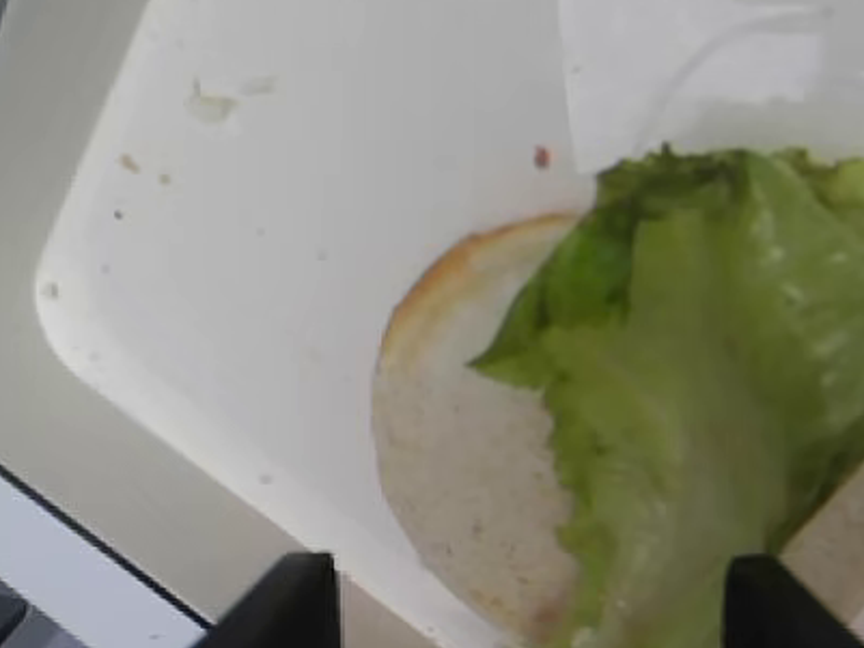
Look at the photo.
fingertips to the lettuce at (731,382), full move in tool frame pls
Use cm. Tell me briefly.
Looks like 2.9 centimeters to the right, 1.5 centimeters up and 3.9 centimeters forward.

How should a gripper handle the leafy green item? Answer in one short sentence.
Pinch it lightly and lift slowly so the soft leaf doesn't tear.

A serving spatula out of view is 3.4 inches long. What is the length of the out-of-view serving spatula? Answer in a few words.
3.4 inches

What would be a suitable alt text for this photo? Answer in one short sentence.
A green lettuce leaf lies partly over a round piece of bread on a crumb-strewn white surface.

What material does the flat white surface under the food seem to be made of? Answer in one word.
Plastic

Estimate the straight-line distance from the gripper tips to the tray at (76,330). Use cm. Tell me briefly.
approx 14.6 centimeters

